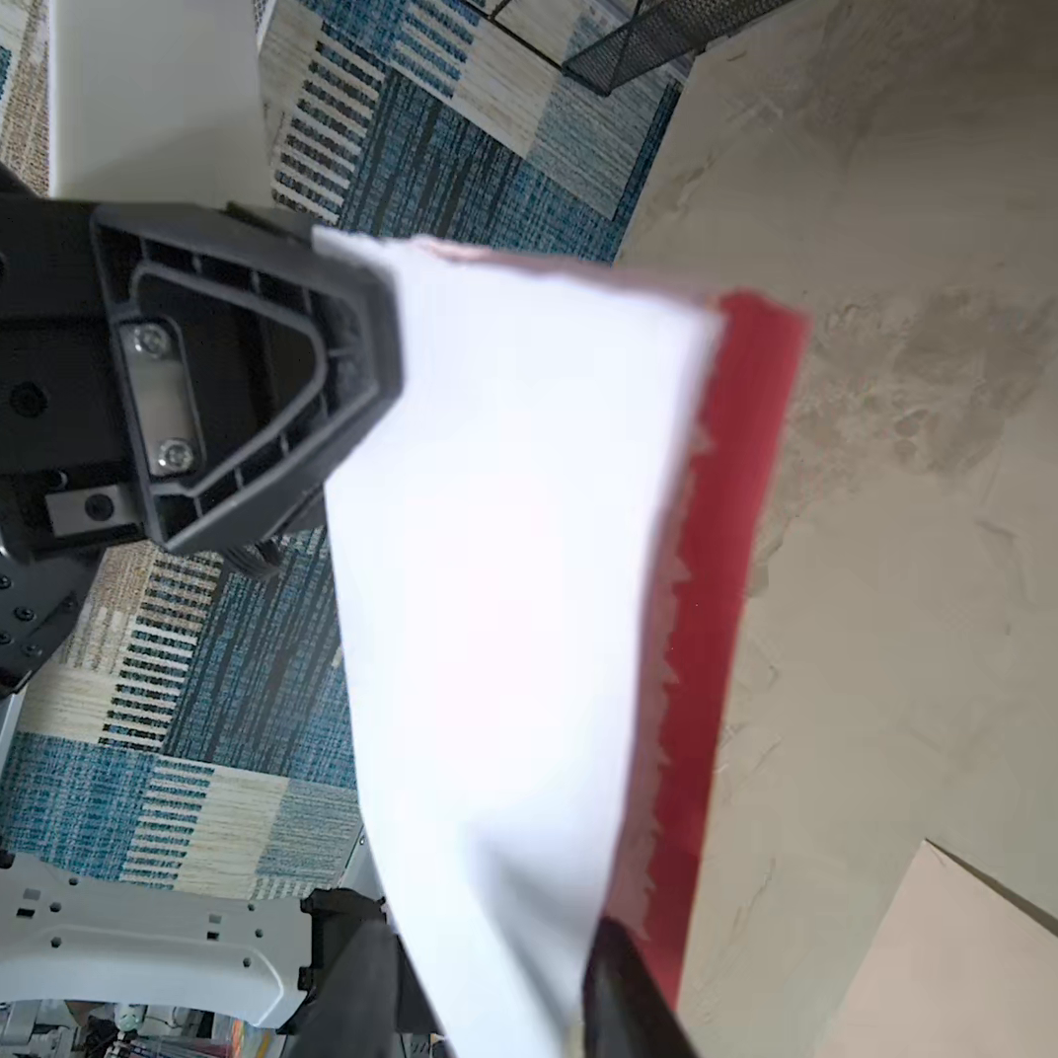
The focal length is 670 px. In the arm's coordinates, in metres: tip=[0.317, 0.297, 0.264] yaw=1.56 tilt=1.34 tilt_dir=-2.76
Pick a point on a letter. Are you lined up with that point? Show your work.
Letter: at (505, 615)
Spot straight below the gripper: (518, 969)
Offset right in the picture ≈ 0.033 m
Offset up in the picture ≈ 0.031 m
Picture right, in the arm's axes = (cos(yaw), sin(yaw)) = (cos(1.56), sin(1.56)) = (0.011, 1.000)
Picture up, in the arm's axes = (-sin(yaw), cos(yaw)) = (-1.000, 0.011)
Move = offset right · picture right + offset up · picture up = 0.033 · (0.011, 1.000) + 0.031 · (-1.000, 0.011) = (-0.031, 0.033) m
Target = tip + move = (0.317, 0.297) + (-0.031, 0.033) = (0.286, 0.330) m
Distance to move = √((-0.031)² + 0.033²) = 0.045 m
Lined up (within 0.02 m)? 0.045 ≥ 0.02, so no
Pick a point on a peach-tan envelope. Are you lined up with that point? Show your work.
Peach-tan envelope: at (989, 1005)
Spot straight below the gripper: (518, 969)
Offset right in the picture ≈ -0.049 m (measured in the arm's xy plane; from this camera angle, the point appears right of the landing spot)
Offset up in the picture ≈ 0.014 m (measured in the arm's xy plane; from this camera angle, the point appears below the landing spot)
Picture right, in the arm's axes = (cos(yaw), sin(yaw)) = (cos(1.56), sin(1.56)) = (0.011, 1.000)
Picture up, in the arm's axes = (-sin(yaw), cos(yaw)) = (-1.000, 0.011)
Move = offset right · picture right + offset up · picture up = -0.049 · (0.011, 1.000) + 0.014 · (-1.000, 0.011) = (-0.015, -0.049) m
Target = tip + move = (0.317, 0.297) + (-0.015, -0.049) = (0.302, 0.248) m
Distance to move = √((-0.015)² + (-0.049)²) = 0.051 m
Lined up (within 0.02 m)? 0.051 ≥ 0.02, so no
